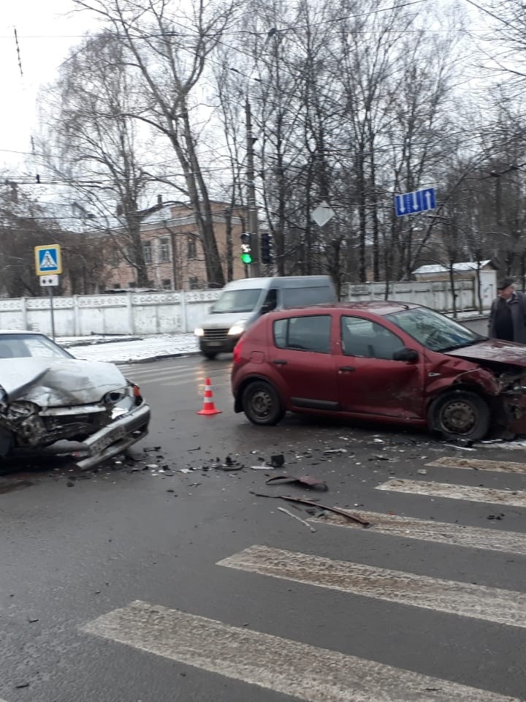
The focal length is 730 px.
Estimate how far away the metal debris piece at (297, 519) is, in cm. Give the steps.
Endpoints: (278, 506), (314, 529)
Actual size ~ 35.0 cm
Size in the image = sqrt((314 - 278)**2 + (529 - 506)**2) = 43 px
Distance = focal length * actual size / size in the image = 730 * 35.0 / 43 = 594.2 cm
